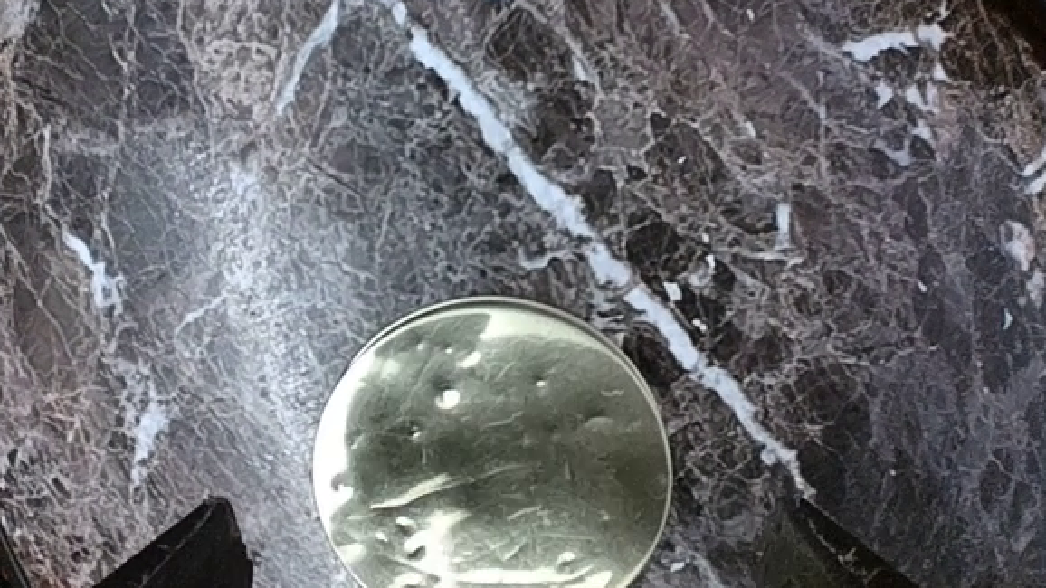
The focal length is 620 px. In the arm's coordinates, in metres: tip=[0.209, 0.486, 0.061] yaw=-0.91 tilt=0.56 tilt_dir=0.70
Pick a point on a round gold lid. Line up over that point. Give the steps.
Round gold lid: at (491, 462)
Spot straight below the gripper: (507, 482)
Error right in the image ~ -0.004 m
Error up in the image ~ 0.005 m
Image right, in the arm's axes = (cos(yaw), sin(yaw)) = (cos(-0.91), sin(-0.91)) = (0.614, -0.790)
Image up, in the arm's axes = (-sin(yaw), cos(yaw)) = (0.790, 0.614)
Move = error right * image right + error up * image up = -0.004 * (0.614, -0.790) + 0.005 * (0.790, 0.614) = (0.001, 0.006) m
Goal = tip + move = (0.209, 0.486) + (0.001, 0.006) = (0.210, 0.492) m
Length of the move = sqrt(0.001**2 + 0.006**2) = 0.006 m
Already lined up (within 0.02 m)? 0.006 < 0.02, so yes
